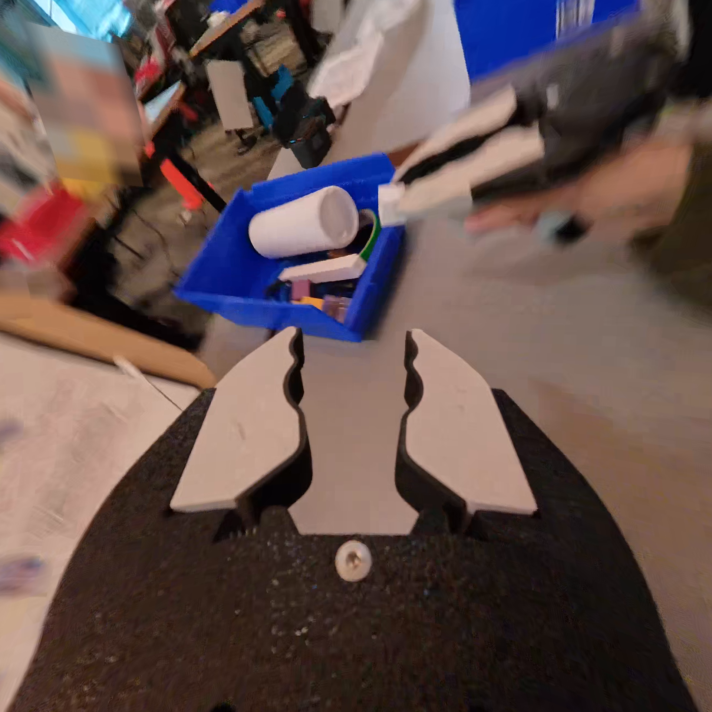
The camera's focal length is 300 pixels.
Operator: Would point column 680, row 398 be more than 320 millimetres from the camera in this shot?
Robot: no
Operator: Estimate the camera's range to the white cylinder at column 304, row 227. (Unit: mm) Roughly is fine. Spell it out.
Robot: three hundred seventy-seven millimetres
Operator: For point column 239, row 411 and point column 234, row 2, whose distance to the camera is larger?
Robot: point column 234, row 2
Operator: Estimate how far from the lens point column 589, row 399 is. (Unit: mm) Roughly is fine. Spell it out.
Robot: two hundred thirty-seven millimetres
